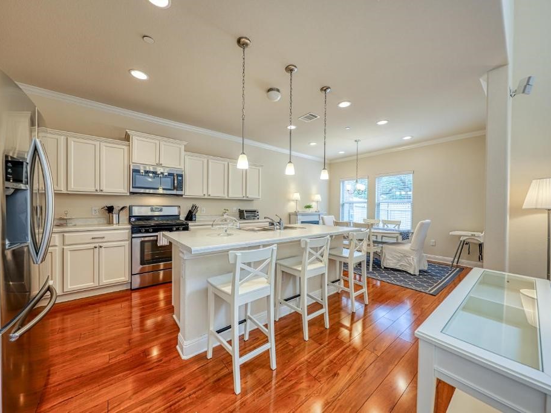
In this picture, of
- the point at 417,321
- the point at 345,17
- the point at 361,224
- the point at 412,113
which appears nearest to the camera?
the point at 345,17

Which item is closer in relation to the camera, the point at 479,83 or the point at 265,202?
the point at 479,83

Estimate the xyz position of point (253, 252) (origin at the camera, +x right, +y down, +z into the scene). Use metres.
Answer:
(-0.16, 0.33, 1.57)

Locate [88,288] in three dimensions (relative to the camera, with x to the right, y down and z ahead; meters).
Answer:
(-2.49, 1.09, 2.92)

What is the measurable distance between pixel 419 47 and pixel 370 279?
3.28m

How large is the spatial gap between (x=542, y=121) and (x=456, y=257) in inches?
120

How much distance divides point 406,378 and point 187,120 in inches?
176

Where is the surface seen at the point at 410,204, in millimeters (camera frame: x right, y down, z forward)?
(3331, -48, 5270)

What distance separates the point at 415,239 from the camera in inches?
153

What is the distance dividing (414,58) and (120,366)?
3858 millimetres

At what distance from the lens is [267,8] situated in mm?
1639

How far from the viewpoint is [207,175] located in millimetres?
4216

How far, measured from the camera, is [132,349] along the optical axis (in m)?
1.92

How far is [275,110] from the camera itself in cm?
346

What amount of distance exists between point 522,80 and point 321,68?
6.96 feet

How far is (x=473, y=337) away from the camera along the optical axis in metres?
0.96

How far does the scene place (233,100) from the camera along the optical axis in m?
3.13

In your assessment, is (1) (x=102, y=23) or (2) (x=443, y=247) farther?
(2) (x=443, y=247)

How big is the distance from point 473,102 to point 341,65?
2303mm

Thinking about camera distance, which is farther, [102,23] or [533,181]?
[533,181]

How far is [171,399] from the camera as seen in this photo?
144 centimetres

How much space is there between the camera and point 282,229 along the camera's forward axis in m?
2.73

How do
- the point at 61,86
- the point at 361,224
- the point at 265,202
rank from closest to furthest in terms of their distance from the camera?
1. the point at 61,86
2. the point at 361,224
3. the point at 265,202
